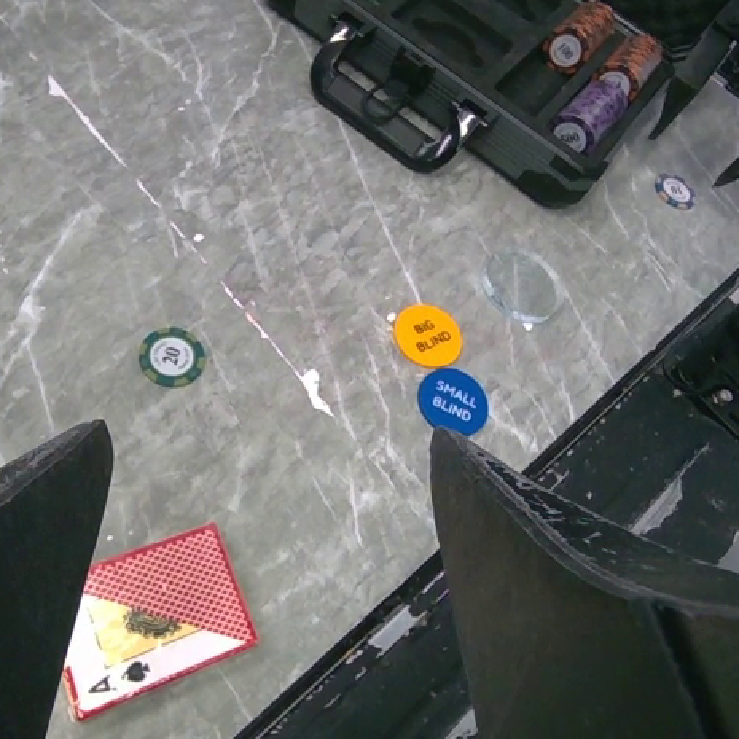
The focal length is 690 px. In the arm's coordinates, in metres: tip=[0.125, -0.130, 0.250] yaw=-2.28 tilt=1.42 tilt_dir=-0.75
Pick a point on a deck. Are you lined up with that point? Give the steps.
Deck: pixel (174, 612)
Where the gripper would land if it went straight down: (169, 618)
Gap right in the picture: about 0.003 m
Gap up in the picture: about 0.003 m
Picture right, in the arm's axes = (cos(yaw), sin(yaw)) = (cos(-2.28), sin(-2.28)) = (-0.651, -0.759)
Picture up, in the arm's axes = (-sin(yaw), cos(yaw)) = (0.759, -0.651)
Move = gap right * picture right + gap up * picture up = 0.003 * (-0.651, -0.759) + 0.003 * (0.759, -0.651) = (0.000, -0.004) m
New position = tip + move = (0.125, -0.130) + (0.000, -0.004) = (0.125, -0.134) m
Distance to move = sqrt(0.000^2 + (-0.004)^2) = 0.004 m
Lined up (within 0.02 m)? 0.004 < 0.02, so yes
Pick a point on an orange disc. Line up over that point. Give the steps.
Orange disc: pixel (426, 335)
Where the gripper would land if it went straight down: (169, 618)
Gap right in the picture: about 0.156 m
Gap up in the picture: about 0.194 m
Picture right, in the arm's axes = (cos(yaw), sin(yaw)) = (cos(-2.28), sin(-2.28)) = (-0.651, -0.759)
Picture up, in the arm's axes = (-sin(yaw), cos(yaw)) = (0.759, -0.651)
Move = gap right * picture right + gap up * picture up = 0.156 * (-0.651, -0.759) + 0.194 * (0.759, -0.651) = (0.046, -0.245) m
New position = tip + move = (0.125, -0.130) + (0.046, -0.245) = (0.171, -0.375) m
Distance to move = sqrt(0.046^2 + (-0.245)^2) = 0.249 m
Lined up before moving (within 0.02 m)? 0.249 >= 0.02, so no
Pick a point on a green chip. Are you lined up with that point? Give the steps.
Green chip: pixel (172, 357)
Where the gripper would land if it went straight down: (169, 618)
Gap right in the picture: about -0.012 m
Gap up in the picture: about 0.153 m
Picture right, in the arm's axes = (cos(yaw), sin(yaw)) = (cos(-2.28), sin(-2.28)) = (-0.651, -0.759)
Picture up, in the arm's axes = (-sin(yaw), cos(yaw)) = (0.759, -0.651)
Move = gap right * picture right + gap up * picture up = -0.012 * (-0.651, -0.759) + 0.153 * (0.759, -0.651) = (0.124, -0.090) m
New position = tip + move = (0.125, -0.130) + (0.124, -0.090) = (0.249, -0.220) m
Distance to move = sqrt(0.124^2 + (-0.090)^2) = 0.153 m
Lined up (within 0.02 m)? 0.153 >= 0.02, so no
